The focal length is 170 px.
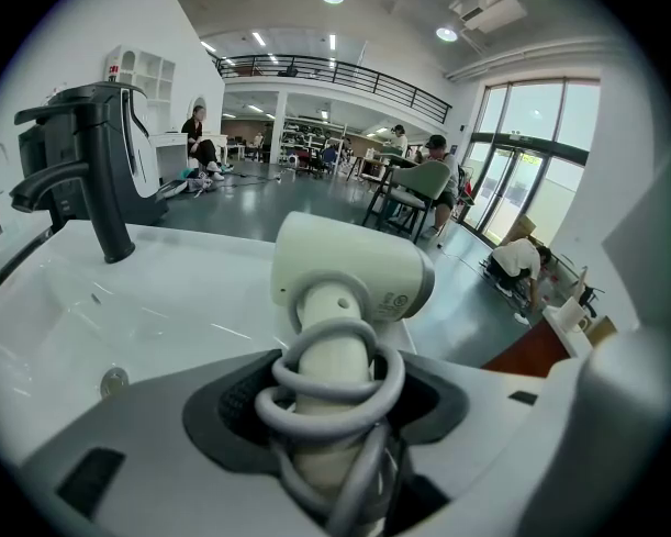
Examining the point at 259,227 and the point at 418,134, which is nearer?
the point at 259,227

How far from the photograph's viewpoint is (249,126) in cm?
446.1

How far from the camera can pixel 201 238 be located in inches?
6.62

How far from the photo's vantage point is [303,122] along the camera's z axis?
13.501 feet

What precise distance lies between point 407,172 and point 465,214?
13.134ft

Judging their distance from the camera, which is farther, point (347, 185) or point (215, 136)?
point (347, 185)

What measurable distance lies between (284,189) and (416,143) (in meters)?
5.803

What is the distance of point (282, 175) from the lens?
121.43 inches

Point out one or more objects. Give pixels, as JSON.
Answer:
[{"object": "handle", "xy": [333, 360]}, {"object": "cream hair dryer", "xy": [351, 279]}, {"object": "black faucet", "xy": [90, 156]}]

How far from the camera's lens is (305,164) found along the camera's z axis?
12.821 feet

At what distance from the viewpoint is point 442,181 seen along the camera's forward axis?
1.086 metres

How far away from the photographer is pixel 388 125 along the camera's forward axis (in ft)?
15.305

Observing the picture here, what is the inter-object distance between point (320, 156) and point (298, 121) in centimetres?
169.0

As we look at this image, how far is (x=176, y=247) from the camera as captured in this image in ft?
0.494

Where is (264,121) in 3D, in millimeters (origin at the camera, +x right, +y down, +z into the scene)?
(-2485, -5264, 4454)

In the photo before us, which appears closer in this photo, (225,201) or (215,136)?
(225,201)

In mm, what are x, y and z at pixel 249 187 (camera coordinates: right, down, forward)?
(-1186, -1141, 2018)

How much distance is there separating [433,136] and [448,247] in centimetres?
140.9
